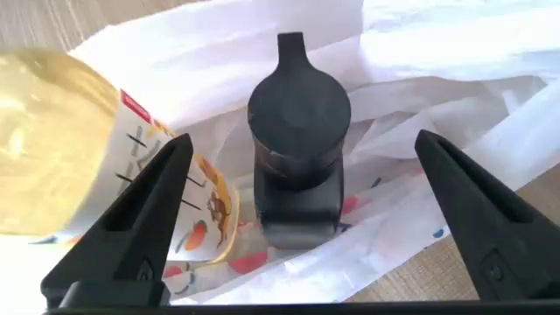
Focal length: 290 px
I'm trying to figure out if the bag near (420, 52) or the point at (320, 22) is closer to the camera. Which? the bag near (420, 52)
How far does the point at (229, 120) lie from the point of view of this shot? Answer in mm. roughly 229 millimetres
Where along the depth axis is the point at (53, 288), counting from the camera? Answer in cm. roughly 6.2 centimetres
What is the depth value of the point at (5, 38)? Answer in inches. roughly 13.3 inches
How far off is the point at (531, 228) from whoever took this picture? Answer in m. roughly 0.069 metres
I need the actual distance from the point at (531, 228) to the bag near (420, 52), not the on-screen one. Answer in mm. roughly 159 millimetres
